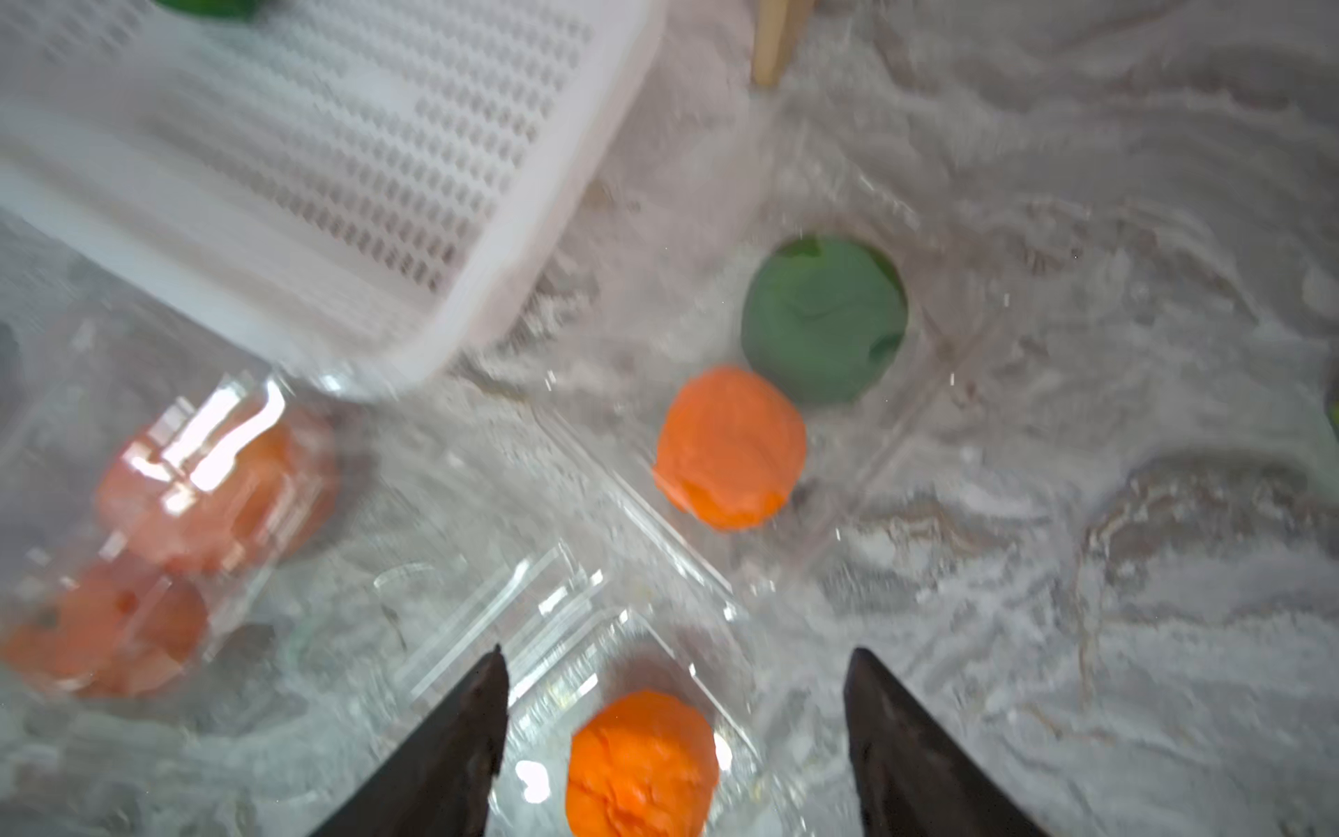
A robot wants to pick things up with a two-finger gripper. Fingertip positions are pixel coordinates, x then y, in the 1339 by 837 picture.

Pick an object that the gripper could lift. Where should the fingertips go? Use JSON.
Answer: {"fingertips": [[679, 371], [780, 533]]}

